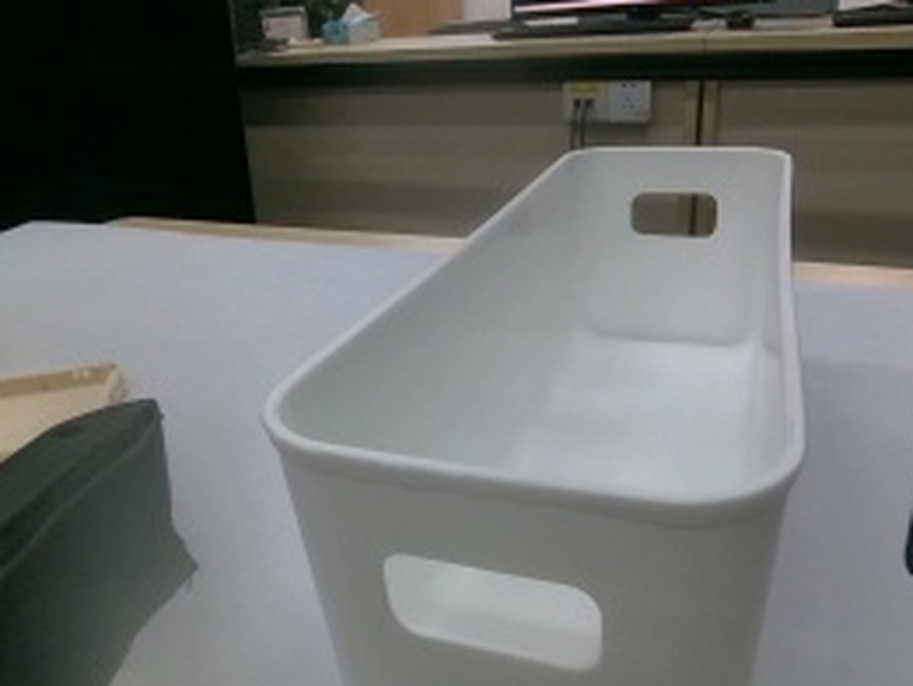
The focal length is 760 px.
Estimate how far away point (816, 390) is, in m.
0.336
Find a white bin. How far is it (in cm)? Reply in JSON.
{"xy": [536, 435], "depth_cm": 31.1}
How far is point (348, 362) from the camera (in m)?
0.174
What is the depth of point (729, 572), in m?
0.119
